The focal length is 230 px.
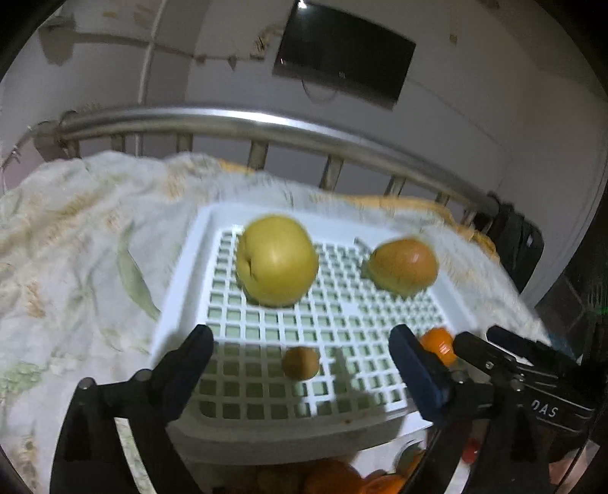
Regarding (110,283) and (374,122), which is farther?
(374,122)

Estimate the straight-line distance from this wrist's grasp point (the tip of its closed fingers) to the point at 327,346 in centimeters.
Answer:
6.6

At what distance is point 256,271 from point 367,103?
4.783 ft

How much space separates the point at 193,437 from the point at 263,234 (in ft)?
0.456

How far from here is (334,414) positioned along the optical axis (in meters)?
0.137

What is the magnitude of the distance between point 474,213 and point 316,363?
61.1cm

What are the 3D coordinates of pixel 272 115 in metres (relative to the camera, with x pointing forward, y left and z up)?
(0.326, 0.046, 0.239)

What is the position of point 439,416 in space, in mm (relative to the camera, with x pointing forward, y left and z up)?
(57, -48, -53)

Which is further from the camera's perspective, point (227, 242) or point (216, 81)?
point (216, 81)

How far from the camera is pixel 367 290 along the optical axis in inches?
9.85

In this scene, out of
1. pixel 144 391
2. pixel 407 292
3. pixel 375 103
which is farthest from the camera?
pixel 375 103

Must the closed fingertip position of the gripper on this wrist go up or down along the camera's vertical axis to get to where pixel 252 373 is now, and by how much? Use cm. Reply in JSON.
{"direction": "down", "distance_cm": 4.3}

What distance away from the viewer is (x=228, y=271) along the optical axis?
21.5cm

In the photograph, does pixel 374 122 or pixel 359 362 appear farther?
pixel 374 122

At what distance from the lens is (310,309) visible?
0.209m

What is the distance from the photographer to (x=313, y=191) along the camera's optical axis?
377mm

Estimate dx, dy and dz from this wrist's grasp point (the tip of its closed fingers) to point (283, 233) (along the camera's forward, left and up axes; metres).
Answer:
(0.038, 0.012, 0.056)

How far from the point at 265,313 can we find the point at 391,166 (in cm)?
36.7

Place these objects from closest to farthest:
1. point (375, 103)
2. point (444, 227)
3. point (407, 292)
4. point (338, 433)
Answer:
point (338, 433) → point (407, 292) → point (444, 227) → point (375, 103)

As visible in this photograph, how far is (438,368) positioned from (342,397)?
0.327 feet

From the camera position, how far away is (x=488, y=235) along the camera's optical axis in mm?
537

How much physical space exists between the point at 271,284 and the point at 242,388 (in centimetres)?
7.6

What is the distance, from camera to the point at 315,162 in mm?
1336

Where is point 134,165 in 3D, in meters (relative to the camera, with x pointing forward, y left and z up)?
(0.259, 0.245, 0.143)

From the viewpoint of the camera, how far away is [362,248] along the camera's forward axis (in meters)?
0.310

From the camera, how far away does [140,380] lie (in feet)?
0.202

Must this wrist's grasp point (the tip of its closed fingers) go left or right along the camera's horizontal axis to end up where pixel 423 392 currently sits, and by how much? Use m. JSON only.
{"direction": "right", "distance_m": 0.047}
